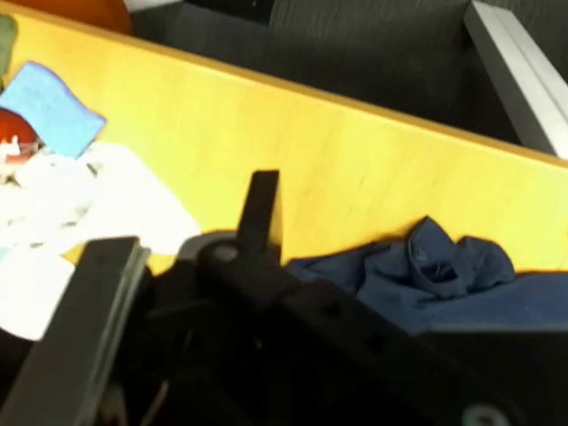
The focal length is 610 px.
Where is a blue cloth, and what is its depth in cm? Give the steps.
Position in the image: (37, 96)
Endpoints: (34, 131), (68, 90)
Apparent span = √((68 − 34)² + (131 − 90)²) = 53 px
Physical span ≈ 6.1 cm
Depth = focal length × physical span / apparent span = 610 × 6.1 / 53 = 70.2 cm
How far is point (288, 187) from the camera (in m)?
0.755
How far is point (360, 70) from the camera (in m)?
1.547
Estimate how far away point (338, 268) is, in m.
0.794
